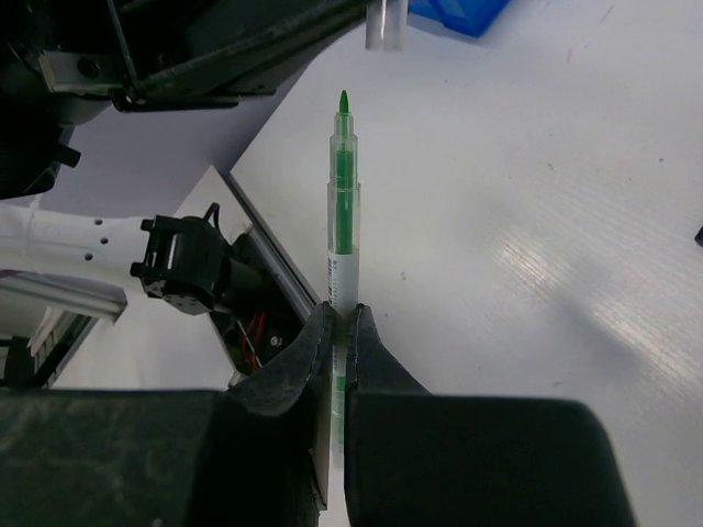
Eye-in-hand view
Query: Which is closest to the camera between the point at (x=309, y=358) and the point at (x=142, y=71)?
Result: point at (x=309, y=358)
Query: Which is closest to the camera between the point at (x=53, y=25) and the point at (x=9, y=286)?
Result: point at (x=53, y=25)
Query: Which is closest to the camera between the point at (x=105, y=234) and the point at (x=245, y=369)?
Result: point at (x=105, y=234)
